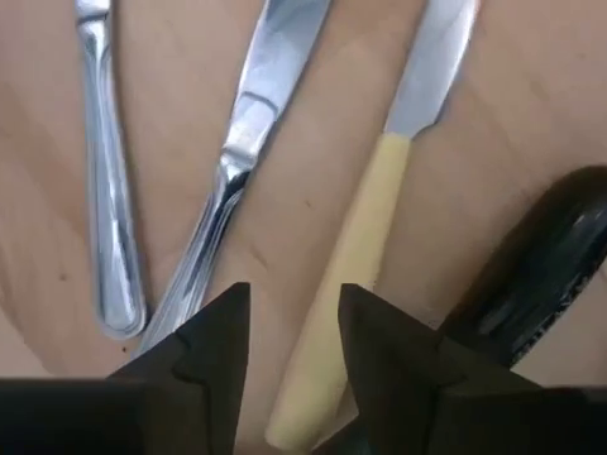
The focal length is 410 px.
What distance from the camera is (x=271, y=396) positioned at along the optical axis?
14.4 cm

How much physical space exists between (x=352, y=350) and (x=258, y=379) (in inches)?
2.35

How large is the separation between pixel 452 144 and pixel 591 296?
0.063 meters

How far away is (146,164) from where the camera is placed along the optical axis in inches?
5.45

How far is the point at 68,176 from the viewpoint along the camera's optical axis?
0.460 ft

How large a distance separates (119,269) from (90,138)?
0.047 m

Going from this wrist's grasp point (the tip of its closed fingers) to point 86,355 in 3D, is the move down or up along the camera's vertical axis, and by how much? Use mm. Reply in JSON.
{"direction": "down", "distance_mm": 29}

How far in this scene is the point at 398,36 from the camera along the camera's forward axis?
0.424 feet

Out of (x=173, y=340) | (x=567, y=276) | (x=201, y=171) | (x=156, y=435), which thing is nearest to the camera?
(x=156, y=435)

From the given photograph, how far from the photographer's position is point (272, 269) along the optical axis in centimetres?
13.9

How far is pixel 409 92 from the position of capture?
0.130 m

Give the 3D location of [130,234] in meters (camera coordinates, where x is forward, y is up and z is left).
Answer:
(0.141, -0.002, 0.062)

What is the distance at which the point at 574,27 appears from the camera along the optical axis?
0.126 m

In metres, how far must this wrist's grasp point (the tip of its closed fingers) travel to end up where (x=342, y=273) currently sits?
0.025

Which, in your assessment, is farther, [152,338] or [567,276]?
[152,338]

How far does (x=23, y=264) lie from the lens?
5.71 inches

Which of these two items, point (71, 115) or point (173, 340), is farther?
point (71, 115)

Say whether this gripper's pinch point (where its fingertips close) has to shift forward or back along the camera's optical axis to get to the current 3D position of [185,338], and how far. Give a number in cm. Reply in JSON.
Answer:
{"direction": "back", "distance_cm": 3.9}

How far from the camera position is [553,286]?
0.116 m

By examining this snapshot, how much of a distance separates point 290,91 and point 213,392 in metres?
0.100

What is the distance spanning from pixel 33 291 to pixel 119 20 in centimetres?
10.4

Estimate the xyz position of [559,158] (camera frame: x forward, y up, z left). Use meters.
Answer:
(0.130, 0.021, -0.076)

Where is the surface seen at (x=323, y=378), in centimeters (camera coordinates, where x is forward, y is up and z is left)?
(13.0, -4.8, -0.6)

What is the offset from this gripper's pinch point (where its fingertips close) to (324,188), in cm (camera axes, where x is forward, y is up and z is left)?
(2.6, 3.2, -0.7)

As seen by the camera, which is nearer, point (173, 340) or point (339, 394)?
point (173, 340)

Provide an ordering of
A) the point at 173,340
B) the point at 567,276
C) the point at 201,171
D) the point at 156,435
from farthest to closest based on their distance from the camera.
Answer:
the point at 201,171 > the point at 567,276 > the point at 173,340 > the point at 156,435

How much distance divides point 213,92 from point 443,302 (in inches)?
4.01
